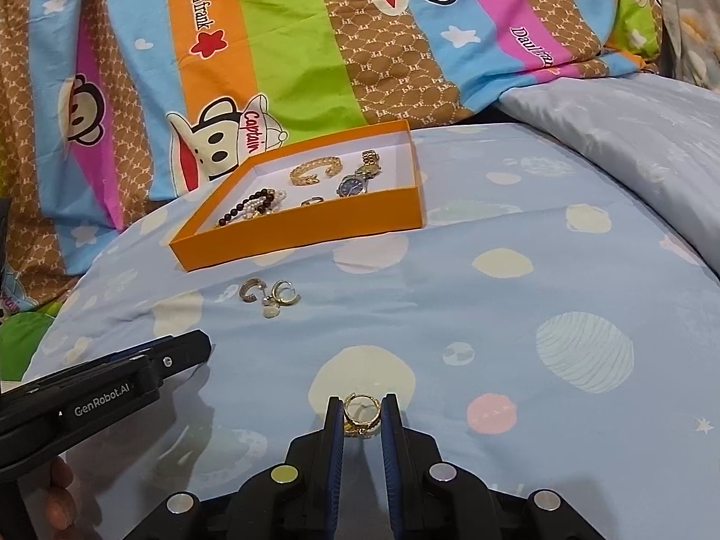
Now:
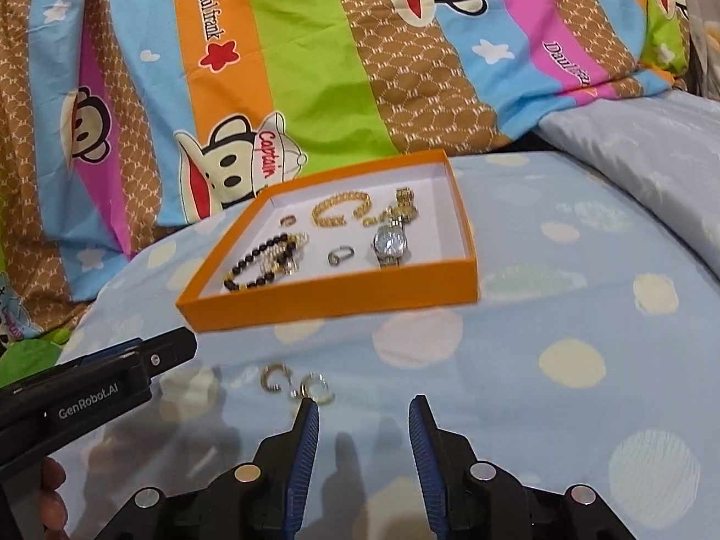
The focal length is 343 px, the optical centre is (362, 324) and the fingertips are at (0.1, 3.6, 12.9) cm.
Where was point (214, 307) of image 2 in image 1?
[202, 242]
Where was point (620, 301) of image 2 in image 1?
[552, 222]
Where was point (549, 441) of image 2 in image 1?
[478, 318]
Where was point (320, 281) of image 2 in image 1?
[292, 211]
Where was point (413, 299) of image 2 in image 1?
[368, 226]
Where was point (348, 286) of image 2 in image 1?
[314, 214]
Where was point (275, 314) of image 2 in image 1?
[254, 246]
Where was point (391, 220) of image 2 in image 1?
[356, 174]
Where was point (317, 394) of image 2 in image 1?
[287, 297]
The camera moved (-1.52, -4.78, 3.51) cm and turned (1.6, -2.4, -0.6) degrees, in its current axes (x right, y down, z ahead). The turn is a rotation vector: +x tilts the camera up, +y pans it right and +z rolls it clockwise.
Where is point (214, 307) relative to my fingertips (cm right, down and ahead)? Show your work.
Same point in image 1: (202, 242)
Lens distortion: too large to triangulate
Depth ~ 22.0 cm
Right of the camera ~ -10.2 cm
Down from the camera ~ -1.2 cm
From the fingertips = (right, down, depth) - fingertips = (-10.2, -1.2, 22.0) - (0.1, 3.6, 12.9) = (-10.3, -4.8, 9.1) cm
Is that point where the fingertips would close? no
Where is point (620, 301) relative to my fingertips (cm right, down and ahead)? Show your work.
Same point in image 1: (552, 222)
Lens distortion: too large to triangulate
Depth ~ 15.8 cm
Right of the camera ~ 15.1 cm
Down from the camera ~ -1.4 cm
From the fingertips = (right, down, depth) - fingertips = (15.1, -1.4, 15.8) - (0.1, 3.6, 12.9) = (15.0, -5.0, 2.9) cm
Is that point where the fingertips would close? no
